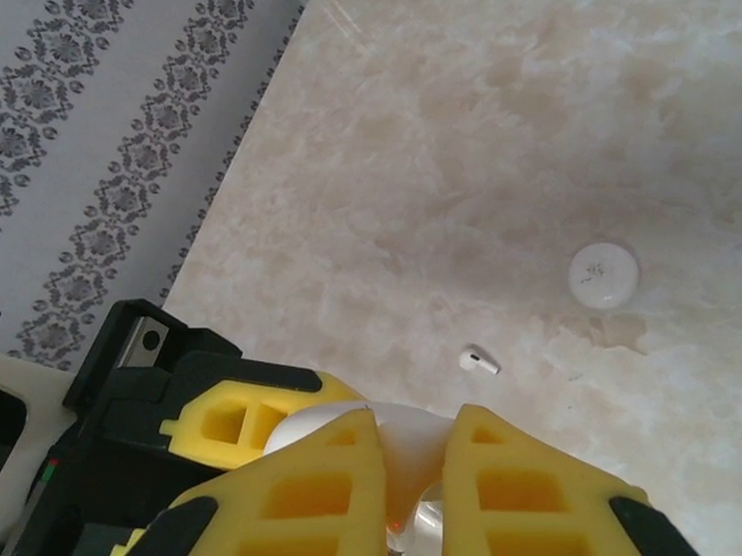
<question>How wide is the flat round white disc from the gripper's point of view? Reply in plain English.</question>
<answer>Somewhere near 4.8 centimeters.</answer>
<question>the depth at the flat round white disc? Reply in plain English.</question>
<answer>Roughly 36.8 centimeters.</answer>
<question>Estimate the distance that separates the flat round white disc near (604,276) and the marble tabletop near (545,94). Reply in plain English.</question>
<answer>It comes to 19.6 centimeters.</answer>
